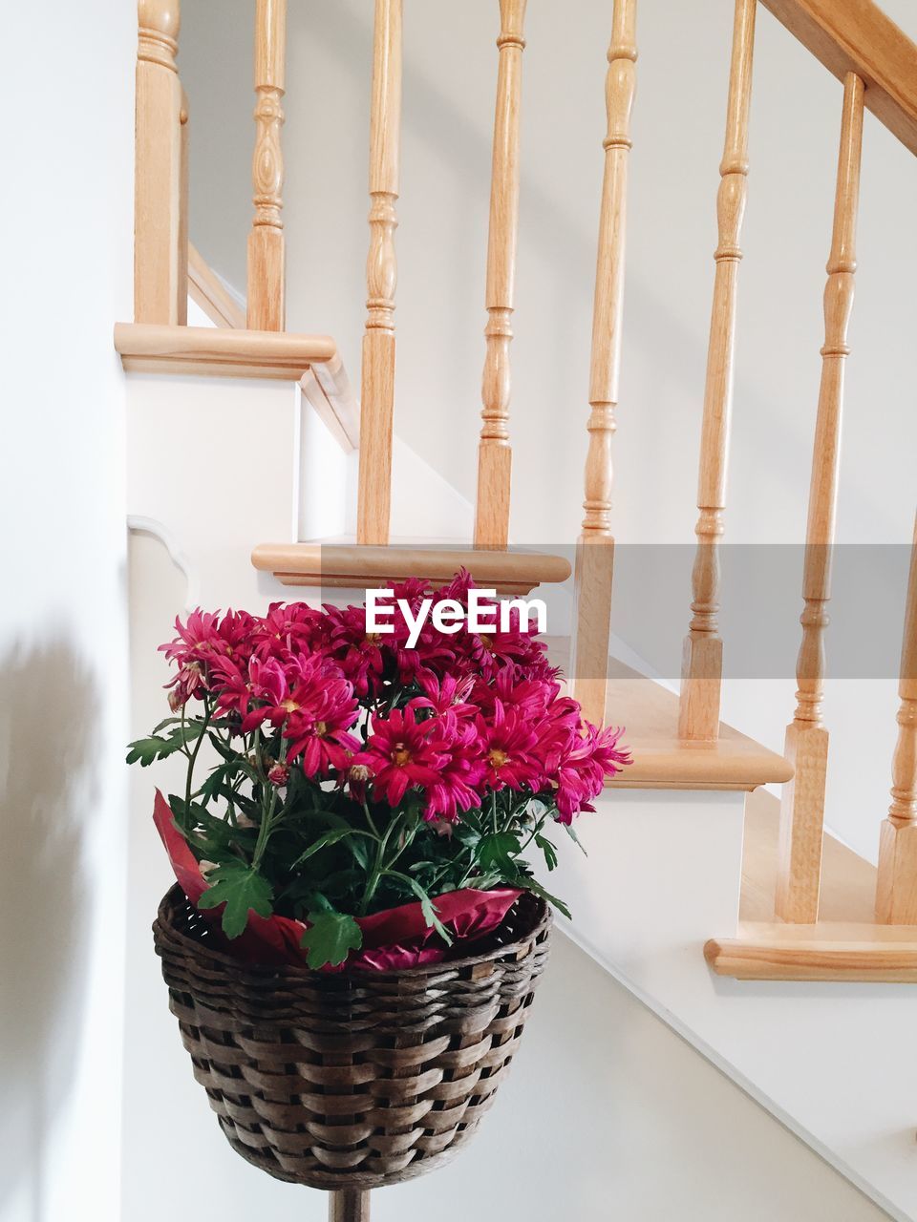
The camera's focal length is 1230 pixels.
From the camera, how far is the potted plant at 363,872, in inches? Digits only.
32.0
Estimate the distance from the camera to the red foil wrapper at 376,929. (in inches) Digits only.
31.7
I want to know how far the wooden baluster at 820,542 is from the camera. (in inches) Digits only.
49.1
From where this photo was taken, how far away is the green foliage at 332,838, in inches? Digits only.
30.0
